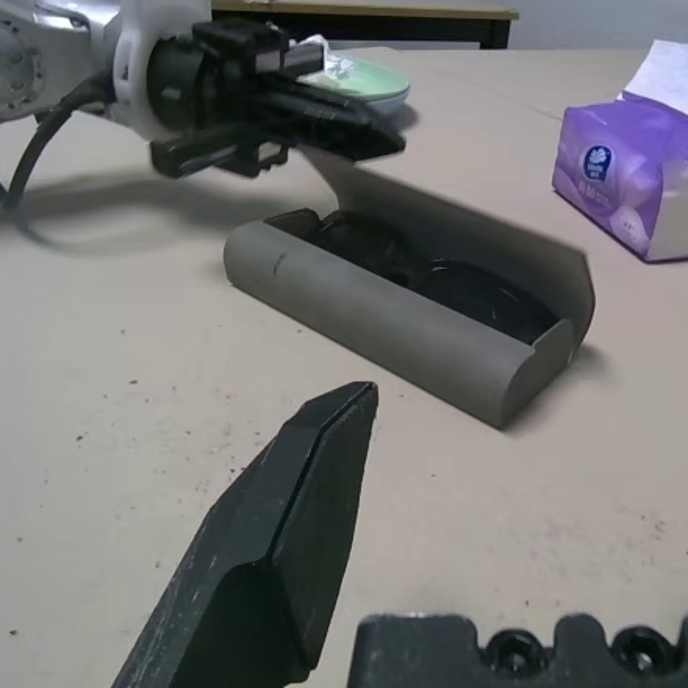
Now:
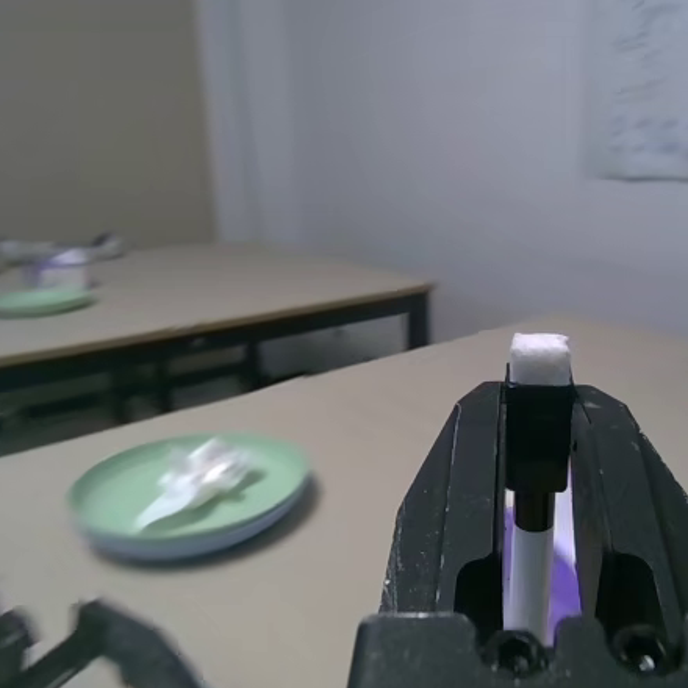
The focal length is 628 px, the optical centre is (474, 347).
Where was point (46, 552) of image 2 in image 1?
hidden
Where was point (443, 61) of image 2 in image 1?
out of view
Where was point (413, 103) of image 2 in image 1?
out of view
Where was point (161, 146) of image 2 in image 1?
out of view
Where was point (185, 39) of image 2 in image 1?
out of view
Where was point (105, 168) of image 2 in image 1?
out of view
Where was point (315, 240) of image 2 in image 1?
out of view
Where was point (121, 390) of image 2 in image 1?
hidden
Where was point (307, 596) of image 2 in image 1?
[415, 166]
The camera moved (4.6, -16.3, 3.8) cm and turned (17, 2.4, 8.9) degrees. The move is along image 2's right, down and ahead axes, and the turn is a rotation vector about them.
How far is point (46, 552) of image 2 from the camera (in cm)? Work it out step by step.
In image 1: hidden, so can't triangulate
Depth ≈ 49.1 cm
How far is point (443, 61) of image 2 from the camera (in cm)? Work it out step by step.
In image 1: out of view, so can't triangulate
Depth ≈ 194.1 cm
